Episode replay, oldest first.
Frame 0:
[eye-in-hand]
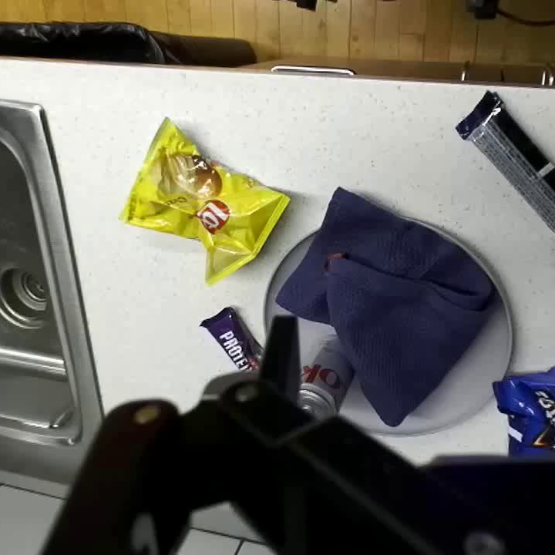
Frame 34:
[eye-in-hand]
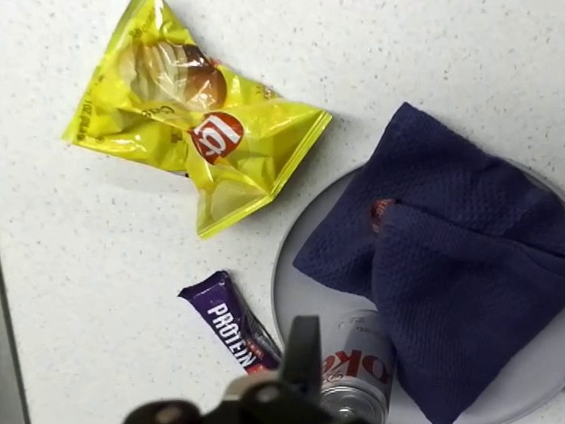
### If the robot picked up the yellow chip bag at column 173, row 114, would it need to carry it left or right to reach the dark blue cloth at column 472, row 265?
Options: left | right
right

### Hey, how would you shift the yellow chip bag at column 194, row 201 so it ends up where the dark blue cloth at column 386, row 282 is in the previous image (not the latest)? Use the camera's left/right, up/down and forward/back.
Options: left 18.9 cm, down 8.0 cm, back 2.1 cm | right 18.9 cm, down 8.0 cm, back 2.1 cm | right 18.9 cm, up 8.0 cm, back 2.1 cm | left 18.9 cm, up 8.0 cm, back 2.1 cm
right 18.9 cm, down 8.0 cm, back 2.1 cm

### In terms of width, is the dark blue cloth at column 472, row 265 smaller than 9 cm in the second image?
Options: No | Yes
No

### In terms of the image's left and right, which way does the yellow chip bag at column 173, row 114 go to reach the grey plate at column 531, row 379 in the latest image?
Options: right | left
right

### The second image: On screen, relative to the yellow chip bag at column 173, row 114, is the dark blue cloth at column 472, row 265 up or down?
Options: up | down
down

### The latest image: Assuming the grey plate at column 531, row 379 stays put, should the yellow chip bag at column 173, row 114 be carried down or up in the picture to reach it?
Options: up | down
down

